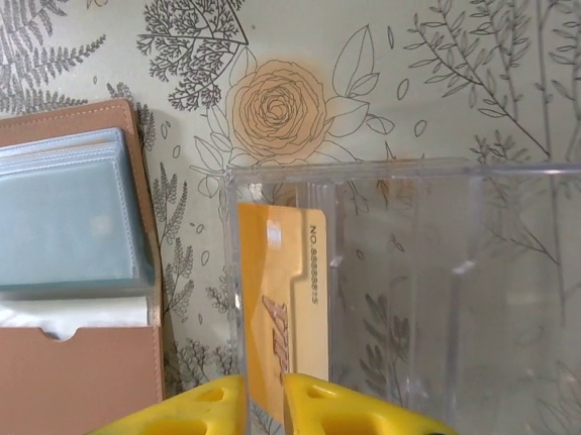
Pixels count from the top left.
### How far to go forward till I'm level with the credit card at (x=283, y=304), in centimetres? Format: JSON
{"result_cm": 4.6}

